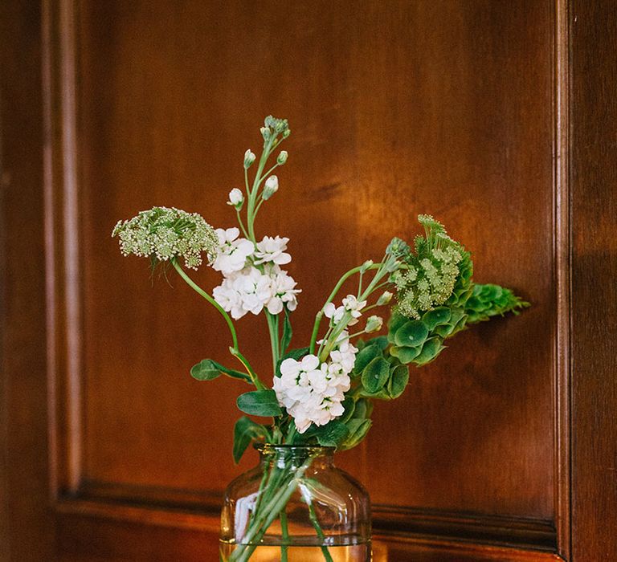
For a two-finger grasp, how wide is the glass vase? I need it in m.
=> 0.105
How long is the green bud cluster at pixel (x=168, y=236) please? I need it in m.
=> 0.073
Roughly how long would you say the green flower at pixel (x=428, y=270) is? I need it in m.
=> 0.067
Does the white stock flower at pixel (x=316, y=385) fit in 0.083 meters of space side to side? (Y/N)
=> Y
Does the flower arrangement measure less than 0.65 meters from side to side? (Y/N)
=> Y
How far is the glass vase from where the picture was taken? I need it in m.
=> 0.914
